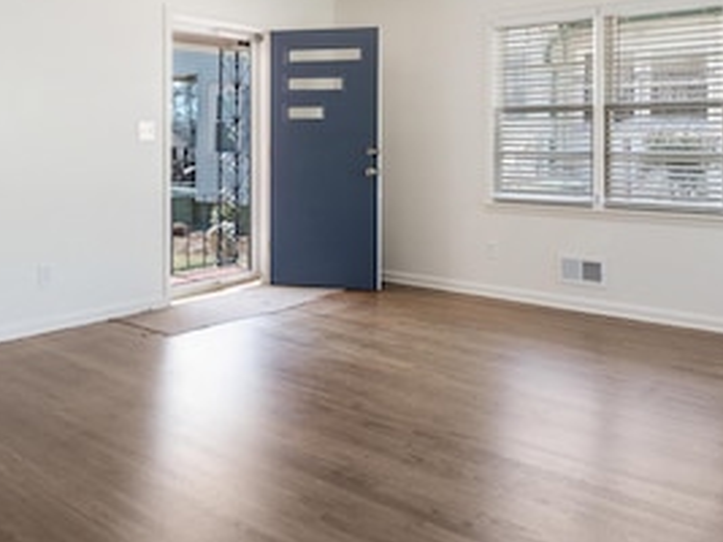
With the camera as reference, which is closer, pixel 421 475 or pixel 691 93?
pixel 421 475

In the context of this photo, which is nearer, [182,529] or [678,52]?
[182,529]

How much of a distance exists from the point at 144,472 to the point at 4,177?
2.65m

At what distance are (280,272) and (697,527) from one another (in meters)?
4.47

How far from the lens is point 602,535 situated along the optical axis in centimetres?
237

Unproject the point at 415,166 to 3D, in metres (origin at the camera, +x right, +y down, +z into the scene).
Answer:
(0.51, -0.95, 6.17)

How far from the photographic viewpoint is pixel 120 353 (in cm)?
454

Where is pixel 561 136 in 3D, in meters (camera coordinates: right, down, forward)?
(1.57, -1.05, 5.23)

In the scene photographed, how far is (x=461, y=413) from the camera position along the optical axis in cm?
342

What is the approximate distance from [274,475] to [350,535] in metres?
0.53

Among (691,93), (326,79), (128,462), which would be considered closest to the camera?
(128,462)

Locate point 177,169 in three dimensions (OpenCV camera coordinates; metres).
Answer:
(-1.99, -1.18, 7.95)

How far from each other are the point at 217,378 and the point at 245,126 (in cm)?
381

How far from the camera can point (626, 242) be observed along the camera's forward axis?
495 centimetres

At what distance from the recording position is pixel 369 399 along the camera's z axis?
3.64m

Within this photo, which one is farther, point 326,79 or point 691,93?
point 326,79

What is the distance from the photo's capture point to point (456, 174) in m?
5.90

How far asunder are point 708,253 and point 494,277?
1744mm

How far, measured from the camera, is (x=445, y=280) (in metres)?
6.12

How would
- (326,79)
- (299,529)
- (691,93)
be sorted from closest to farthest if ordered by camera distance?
(299,529), (691,93), (326,79)

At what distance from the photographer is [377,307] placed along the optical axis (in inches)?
218

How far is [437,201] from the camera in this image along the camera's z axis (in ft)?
19.9

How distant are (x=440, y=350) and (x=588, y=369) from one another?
91 centimetres
